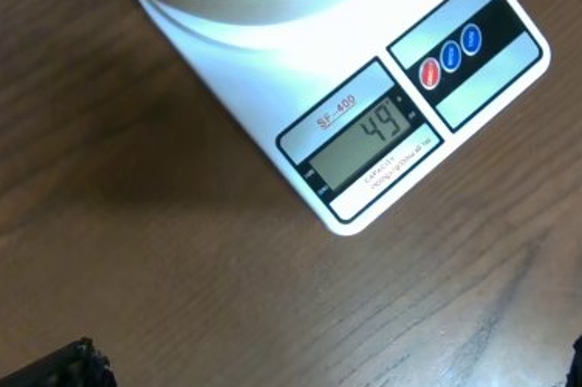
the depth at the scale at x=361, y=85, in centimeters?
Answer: 25.1 centimeters
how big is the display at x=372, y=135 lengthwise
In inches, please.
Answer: 2.0 inches
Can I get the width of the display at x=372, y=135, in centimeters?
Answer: 2.0 centimeters
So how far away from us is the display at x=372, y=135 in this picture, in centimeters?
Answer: 25.2 centimeters
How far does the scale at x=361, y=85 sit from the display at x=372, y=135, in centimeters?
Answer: 2.5 centimeters
